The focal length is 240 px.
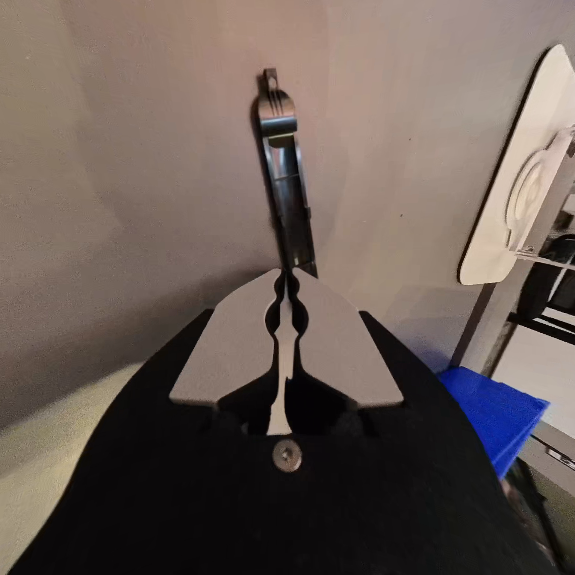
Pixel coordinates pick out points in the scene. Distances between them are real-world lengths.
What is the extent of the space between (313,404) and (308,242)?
9.3 centimetres

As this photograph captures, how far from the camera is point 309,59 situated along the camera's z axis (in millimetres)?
112

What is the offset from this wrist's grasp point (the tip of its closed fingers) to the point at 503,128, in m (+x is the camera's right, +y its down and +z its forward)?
(0.197, -0.136, 0.076)

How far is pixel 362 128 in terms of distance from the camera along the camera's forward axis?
14.1cm

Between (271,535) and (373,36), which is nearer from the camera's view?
(271,535)

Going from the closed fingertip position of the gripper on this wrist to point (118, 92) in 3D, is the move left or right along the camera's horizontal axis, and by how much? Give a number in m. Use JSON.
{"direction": "left", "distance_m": 0.058}

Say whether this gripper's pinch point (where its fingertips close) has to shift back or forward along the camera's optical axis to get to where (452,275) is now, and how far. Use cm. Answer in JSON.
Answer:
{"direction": "forward", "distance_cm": 12.7}

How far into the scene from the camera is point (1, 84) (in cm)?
7.0

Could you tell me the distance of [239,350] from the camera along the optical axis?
7.8cm

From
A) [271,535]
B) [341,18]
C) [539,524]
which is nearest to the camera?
[271,535]

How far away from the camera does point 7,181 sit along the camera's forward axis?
77 mm

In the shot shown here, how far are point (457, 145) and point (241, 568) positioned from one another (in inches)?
10.38

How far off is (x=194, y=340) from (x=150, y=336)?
0.052 m

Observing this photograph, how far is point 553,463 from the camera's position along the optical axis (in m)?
3.615

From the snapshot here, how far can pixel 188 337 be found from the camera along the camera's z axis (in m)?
0.082

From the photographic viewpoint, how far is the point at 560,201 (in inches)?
14.87

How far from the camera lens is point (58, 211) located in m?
0.086

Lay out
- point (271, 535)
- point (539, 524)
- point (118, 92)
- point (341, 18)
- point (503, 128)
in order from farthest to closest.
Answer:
point (539, 524) → point (503, 128) → point (341, 18) → point (118, 92) → point (271, 535)

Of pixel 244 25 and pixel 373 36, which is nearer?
pixel 244 25

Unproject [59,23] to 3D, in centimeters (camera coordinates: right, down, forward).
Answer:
(-6.8, -7.9, 7.2)

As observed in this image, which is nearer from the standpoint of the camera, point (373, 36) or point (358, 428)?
point (358, 428)

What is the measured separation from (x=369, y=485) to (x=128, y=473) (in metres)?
0.048

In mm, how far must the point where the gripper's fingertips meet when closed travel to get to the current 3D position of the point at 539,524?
7301

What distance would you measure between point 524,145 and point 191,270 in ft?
1.110

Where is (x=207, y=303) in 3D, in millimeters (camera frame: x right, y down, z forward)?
(-42, 8, 128)

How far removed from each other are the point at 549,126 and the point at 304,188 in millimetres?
324

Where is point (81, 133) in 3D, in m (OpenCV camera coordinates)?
(-0.070, -0.052, 0.082)
